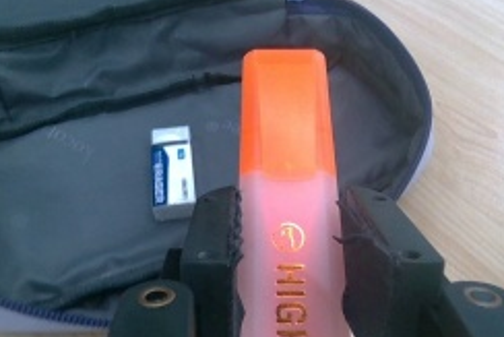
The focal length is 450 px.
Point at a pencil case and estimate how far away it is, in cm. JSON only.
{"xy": [71, 207], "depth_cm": 18.8}
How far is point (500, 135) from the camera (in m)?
0.24
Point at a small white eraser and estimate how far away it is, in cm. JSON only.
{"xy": [170, 170], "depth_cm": 19.2}
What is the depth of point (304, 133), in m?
0.10
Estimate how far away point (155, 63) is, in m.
0.23
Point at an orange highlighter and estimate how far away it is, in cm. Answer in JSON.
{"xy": [290, 261], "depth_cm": 8.8}
